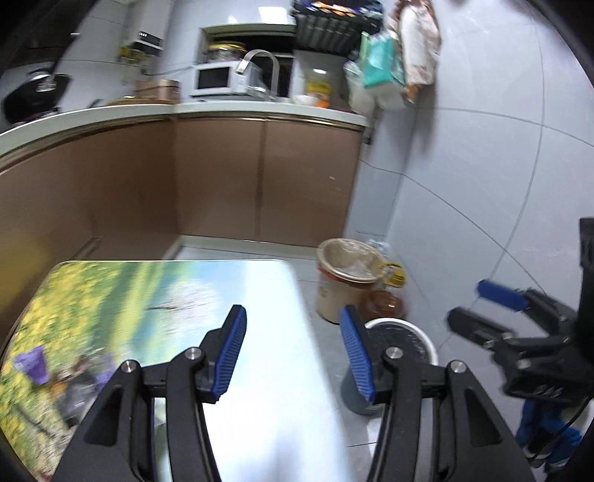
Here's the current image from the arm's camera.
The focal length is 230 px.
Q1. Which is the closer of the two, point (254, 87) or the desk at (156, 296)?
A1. The desk at (156, 296)

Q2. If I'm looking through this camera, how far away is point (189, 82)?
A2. About 1.135 m

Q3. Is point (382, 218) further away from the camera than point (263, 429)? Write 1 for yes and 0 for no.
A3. 1

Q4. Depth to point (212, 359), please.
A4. About 0.076 m

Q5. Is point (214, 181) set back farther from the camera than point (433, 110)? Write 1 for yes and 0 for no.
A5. 1

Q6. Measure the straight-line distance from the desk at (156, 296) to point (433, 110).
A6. About 0.949 m

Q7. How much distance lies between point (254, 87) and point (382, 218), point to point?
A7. About 1.120 m

